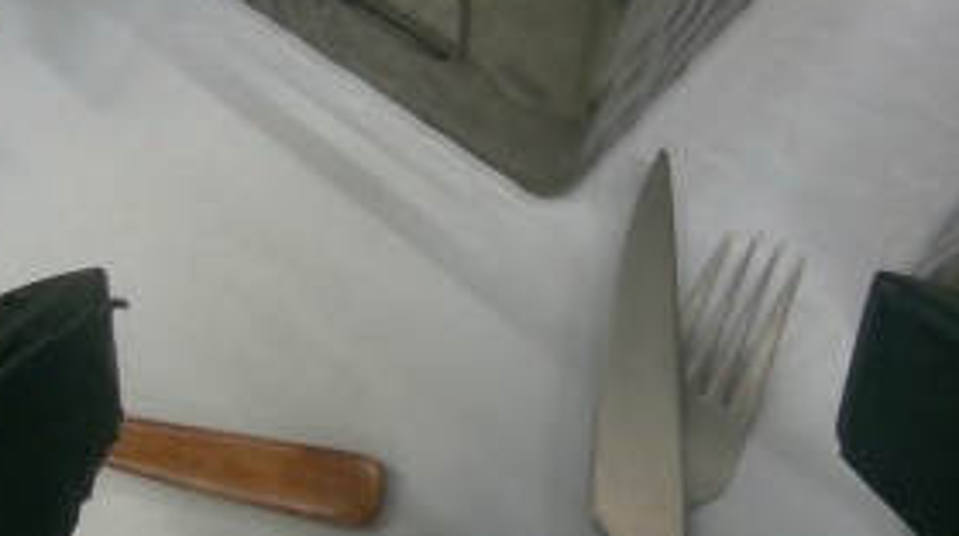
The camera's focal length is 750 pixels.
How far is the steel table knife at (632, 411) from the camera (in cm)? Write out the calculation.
True size: about 1.8 cm
Edge pixels: (600, 413), (679, 410)
Size in pixels = sqrt((679 - 600)^2 + (413 - 410)^2) = 79 px
Distance = focal length * true size / size in pixels = 750 * 1.8 / 79 = 17.1 cm
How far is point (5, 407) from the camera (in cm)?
6.6
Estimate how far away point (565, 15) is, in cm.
15.2
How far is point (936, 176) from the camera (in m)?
0.21
